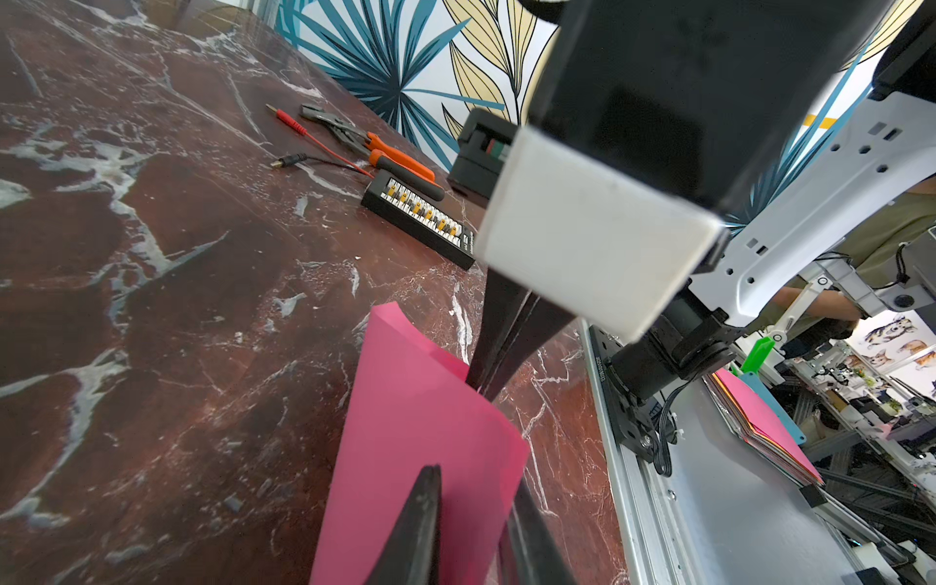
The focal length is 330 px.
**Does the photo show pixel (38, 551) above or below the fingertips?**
below

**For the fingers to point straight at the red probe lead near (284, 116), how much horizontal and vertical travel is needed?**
20.7cm left; 8.6cm up

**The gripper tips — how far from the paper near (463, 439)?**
~1.0cm

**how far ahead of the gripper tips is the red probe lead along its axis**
~35.3cm

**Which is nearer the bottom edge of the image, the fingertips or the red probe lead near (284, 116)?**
the fingertips

